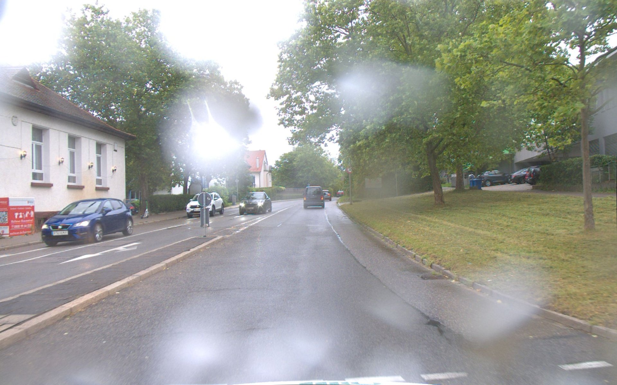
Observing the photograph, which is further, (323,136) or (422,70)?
(323,136)

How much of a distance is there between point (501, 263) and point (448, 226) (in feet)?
23.7

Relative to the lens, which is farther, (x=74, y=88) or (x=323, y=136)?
(x=74, y=88)

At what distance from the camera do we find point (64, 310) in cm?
614

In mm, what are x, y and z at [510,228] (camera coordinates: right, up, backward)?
(5454, -1042, -14380)

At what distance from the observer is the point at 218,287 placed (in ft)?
26.4

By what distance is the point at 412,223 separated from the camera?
19.3m

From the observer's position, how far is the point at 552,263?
29.6ft

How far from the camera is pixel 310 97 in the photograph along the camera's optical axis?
85.5 ft

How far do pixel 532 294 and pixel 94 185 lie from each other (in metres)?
25.9

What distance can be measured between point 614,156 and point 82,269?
27.7m

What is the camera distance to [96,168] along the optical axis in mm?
28573

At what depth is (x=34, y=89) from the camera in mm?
27401

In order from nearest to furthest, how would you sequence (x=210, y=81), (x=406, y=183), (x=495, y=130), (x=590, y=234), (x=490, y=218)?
(x=590, y=234) → (x=490, y=218) → (x=495, y=130) → (x=210, y=81) → (x=406, y=183)

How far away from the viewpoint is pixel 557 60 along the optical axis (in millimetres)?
11803

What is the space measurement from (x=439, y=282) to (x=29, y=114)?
20326 millimetres

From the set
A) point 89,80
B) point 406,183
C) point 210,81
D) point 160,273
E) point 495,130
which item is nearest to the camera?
point 160,273

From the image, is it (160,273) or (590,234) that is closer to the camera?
(160,273)

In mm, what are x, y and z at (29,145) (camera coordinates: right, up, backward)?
(-12200, 1780, -22247)

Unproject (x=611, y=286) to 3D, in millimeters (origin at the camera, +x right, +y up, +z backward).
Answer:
(3928, -1214, -6834)

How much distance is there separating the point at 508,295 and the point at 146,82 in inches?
1188

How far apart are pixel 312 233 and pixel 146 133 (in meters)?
22.3

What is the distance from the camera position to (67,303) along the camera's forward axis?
653 centimetres
